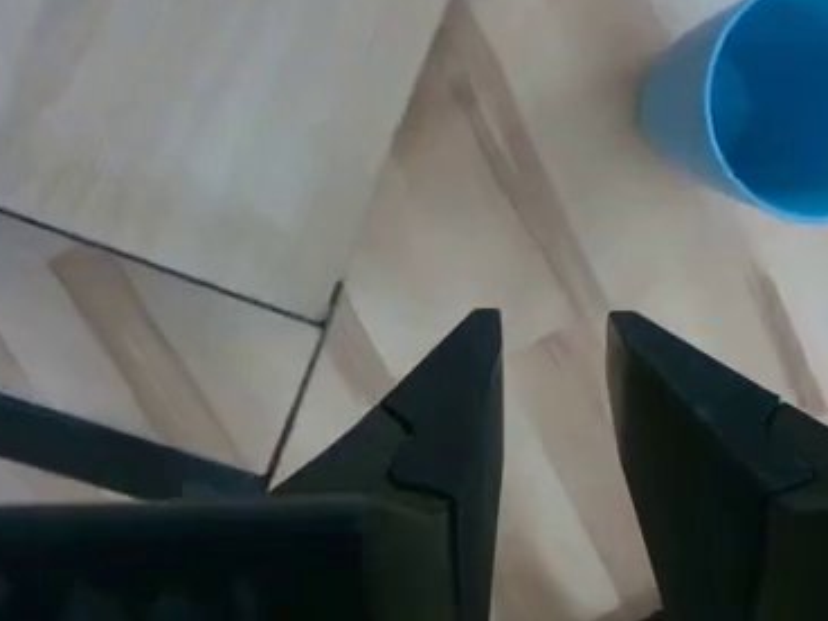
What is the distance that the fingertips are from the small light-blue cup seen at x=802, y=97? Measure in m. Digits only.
0.226
